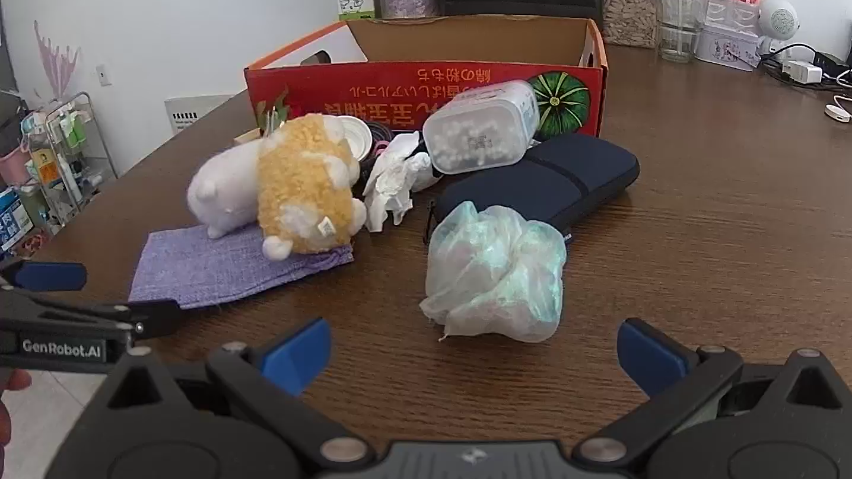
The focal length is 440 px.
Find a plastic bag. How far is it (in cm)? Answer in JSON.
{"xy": [496, 265], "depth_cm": 17.3}
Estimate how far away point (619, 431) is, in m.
0.060
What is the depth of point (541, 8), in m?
0.668
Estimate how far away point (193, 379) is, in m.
0.072
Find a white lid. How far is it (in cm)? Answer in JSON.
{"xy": [363, 137], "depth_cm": 32.4}
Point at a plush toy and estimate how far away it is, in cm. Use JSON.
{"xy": [308, 171], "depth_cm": 22.4}
